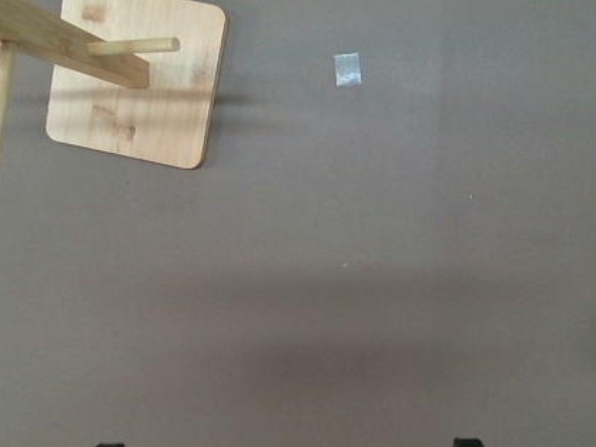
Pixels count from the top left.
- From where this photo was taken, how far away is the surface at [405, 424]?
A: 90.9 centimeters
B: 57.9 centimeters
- B
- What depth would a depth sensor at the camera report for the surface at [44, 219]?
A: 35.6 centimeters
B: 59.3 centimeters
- B
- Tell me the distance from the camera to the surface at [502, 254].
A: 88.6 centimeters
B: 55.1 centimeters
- B
